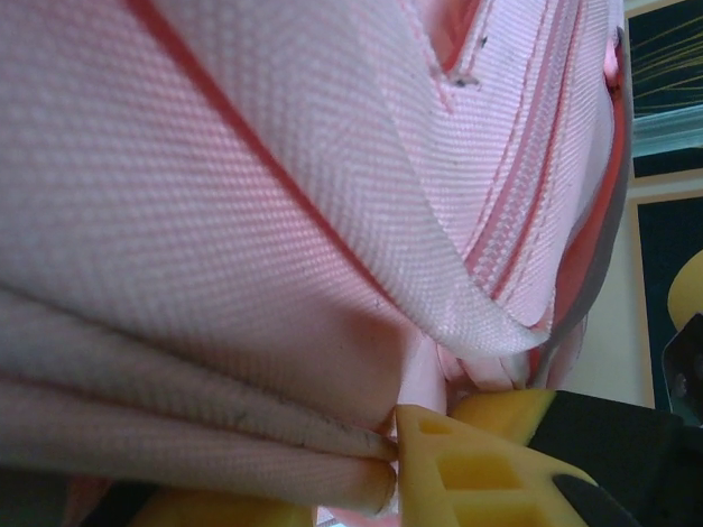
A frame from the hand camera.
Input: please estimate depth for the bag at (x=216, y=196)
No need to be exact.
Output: 58 millimetres
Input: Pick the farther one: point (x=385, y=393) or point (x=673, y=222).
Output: point (x=673, y=222)
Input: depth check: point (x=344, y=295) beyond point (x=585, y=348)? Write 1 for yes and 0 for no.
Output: 0
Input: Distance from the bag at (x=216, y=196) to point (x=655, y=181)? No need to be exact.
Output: 764 millimetres
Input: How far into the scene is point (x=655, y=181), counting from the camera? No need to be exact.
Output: 653 millimetres
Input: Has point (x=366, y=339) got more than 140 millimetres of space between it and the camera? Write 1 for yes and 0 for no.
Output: 0
